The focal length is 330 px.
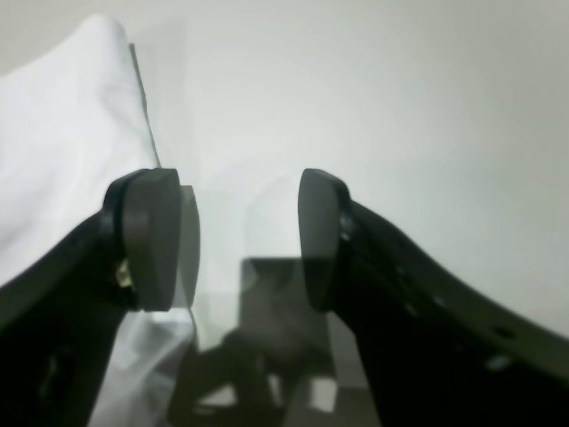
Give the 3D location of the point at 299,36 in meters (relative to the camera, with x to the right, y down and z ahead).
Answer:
(0.006, -0.073, 0.137)

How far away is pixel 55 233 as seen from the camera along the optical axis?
13.0cm

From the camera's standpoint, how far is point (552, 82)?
132 millimetres

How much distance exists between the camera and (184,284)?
127 mm

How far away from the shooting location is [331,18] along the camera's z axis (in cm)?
13.8

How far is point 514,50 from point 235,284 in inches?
5.50

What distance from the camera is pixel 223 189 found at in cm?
13.1

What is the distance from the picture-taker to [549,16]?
13.6cm

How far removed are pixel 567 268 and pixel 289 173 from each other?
10.3cm

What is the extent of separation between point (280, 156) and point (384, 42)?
0.06 meters

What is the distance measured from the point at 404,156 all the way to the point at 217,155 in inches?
2.84

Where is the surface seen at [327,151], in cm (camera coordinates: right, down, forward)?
(1.6, -2.4, 13.1)

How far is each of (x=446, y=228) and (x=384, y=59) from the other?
70 mm

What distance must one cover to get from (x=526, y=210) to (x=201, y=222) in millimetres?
120

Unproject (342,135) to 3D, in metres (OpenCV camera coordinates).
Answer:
(0.022, -0.030, 0.132)

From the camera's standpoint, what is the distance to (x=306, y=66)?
13.6 centimetres

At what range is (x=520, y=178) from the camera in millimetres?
128

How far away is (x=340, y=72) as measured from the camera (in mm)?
135
